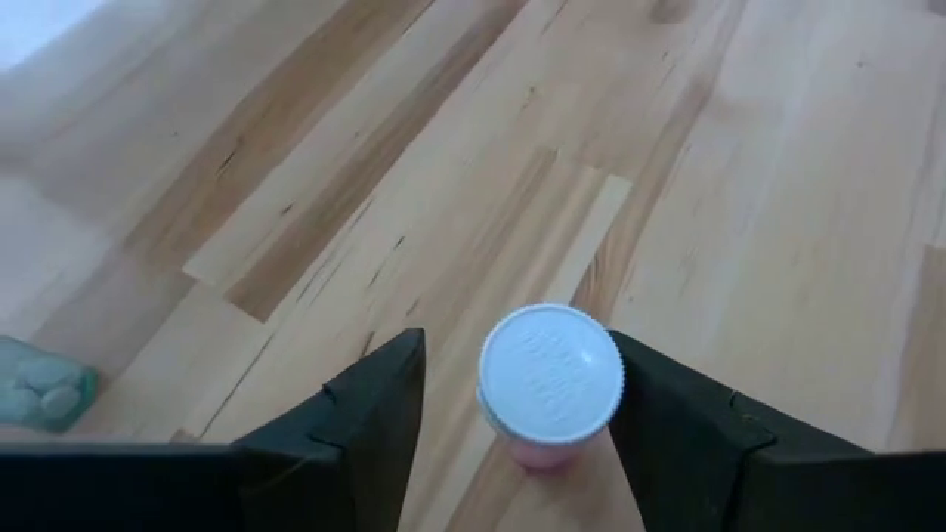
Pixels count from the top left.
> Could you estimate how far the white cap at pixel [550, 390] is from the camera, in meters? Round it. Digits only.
0.08
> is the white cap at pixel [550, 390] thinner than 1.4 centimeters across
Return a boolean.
False
